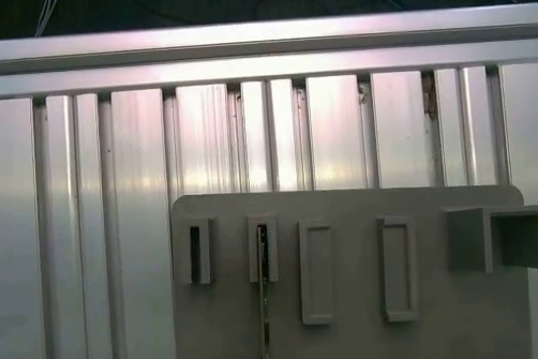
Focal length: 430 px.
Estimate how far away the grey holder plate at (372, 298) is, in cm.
25.0
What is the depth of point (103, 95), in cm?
26.3
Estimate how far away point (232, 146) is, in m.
0.260
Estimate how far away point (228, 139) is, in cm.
25.8
